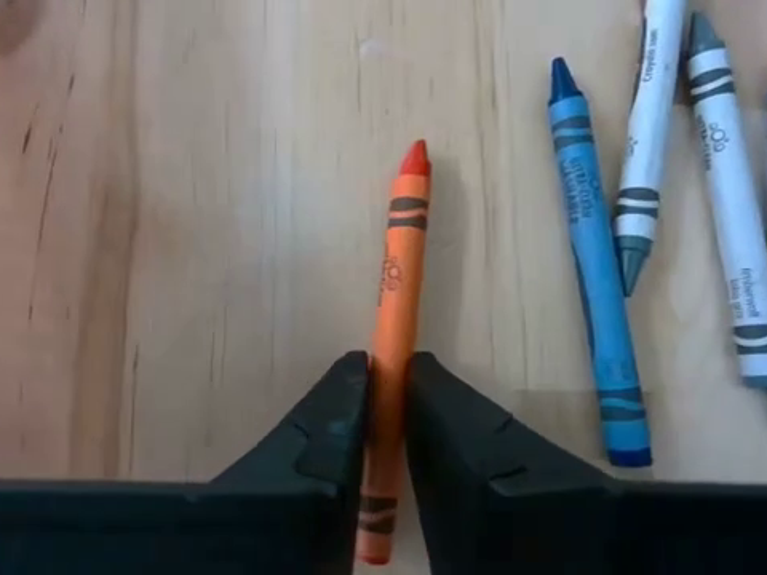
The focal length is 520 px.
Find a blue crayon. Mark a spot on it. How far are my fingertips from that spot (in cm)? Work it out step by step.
Where the fingertips would meet: pixel (385, 382), depth ≈ 11.0 cm
Blue crayon: pixel (619, 393), depth ≈ 9.1 cm
Forward = object depth - fingertip depth = 9.1 - 11.0 = -1.9 cm
Right of the fingertips ≈ 4.0 cm
Down from the fingertips ≈ -0.1 cm
Distance = sqrt(forward^2 + right^2 + down^2) = sqrt((-1.9)^2 + 4.0^2 + (-0.1)^2) = 4.4 cm
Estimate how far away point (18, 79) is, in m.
0.10
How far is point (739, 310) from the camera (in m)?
0.10
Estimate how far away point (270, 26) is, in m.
0.10
